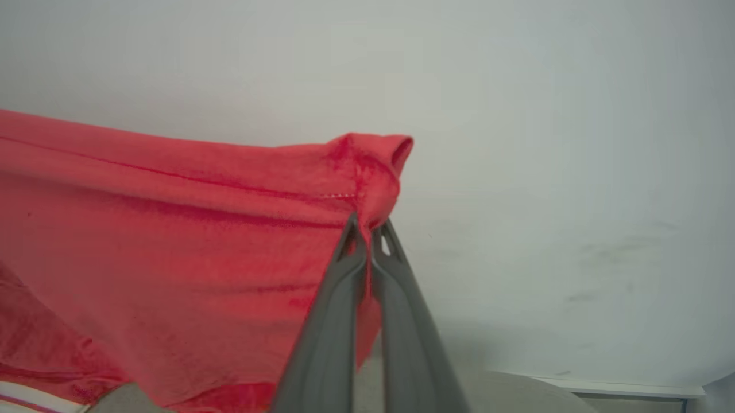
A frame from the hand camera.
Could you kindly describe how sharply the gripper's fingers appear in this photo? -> The gripper's fingers look blurry, especially towards the bottom of the photo.
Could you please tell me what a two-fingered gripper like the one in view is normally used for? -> It is normally used for grasping and moving objects.
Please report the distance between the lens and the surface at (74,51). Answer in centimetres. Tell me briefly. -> Maybe 25.8cm.
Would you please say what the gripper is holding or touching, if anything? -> A piece of red fabric
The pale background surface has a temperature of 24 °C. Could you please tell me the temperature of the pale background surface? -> 24 °C
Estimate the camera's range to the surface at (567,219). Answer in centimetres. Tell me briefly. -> Looks like 31.1cm.
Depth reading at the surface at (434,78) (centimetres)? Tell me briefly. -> Depth: 22.8cm.
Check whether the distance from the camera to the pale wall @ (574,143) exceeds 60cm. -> no
